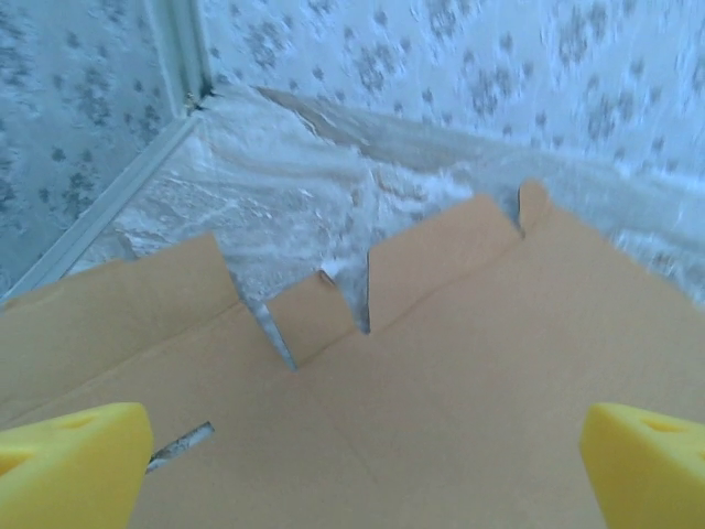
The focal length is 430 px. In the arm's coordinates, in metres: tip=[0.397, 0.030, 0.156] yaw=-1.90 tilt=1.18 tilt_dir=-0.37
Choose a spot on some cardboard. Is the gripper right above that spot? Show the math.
Cardboard: pixel (438, 419)
Going straight down, the gripper lands: below the picture
Gap right in the picture ≈ 0.056 m
Gap up in the picture ≈ 0.061 m
Picture right, in the arm's axes = (cos(yaw), sin(yaw)) = (cos(-1.90), sin(-1.90)) = (-0.323, -0.946)
Picture up, in the arm's axes = (-sin(yaw), cos(yaw)) = (0.946, -0.323)
Move = gap right × picture right + gap up × picture up = 0.056 × (-0.323, -0.946) + 0.061 × (0.946, -0.323) = (0.040, -0.073) m
Goal = tip + move = (0.397, 0.030) + (0.040, -0.073) = (0.437, -0.043) m
Length of the move = √(0.040² + (-0.073)²) = 0.083 m
Lined up (within 0.02 m)? 0.083 ≥ 0.02, so no
